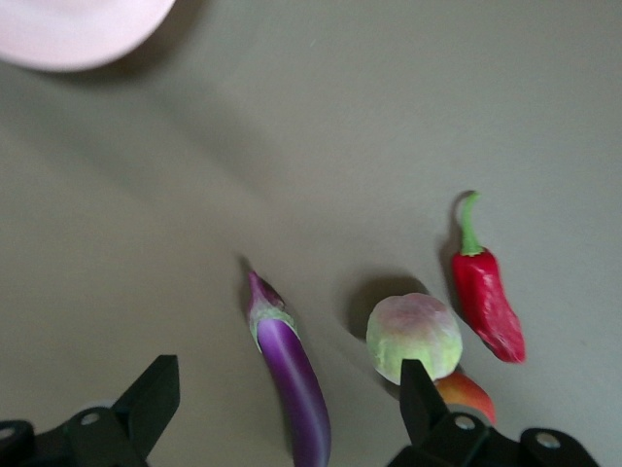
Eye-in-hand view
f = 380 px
I'm trying to figure out where the chili pepper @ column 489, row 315 is compared to the tips of the gripper fingers. Can you give me x, y, z in inches? The axes follow the camera: x forward, y right, z up.
Answer:
[6.1, 6.3, -0.2]
To reach the red apple, what x, y, z offset in inches should be added to the fingertip position? Axes are the camera's: x forward, y right, z up.
Answer:
[6.8, 5.5, -2.9]
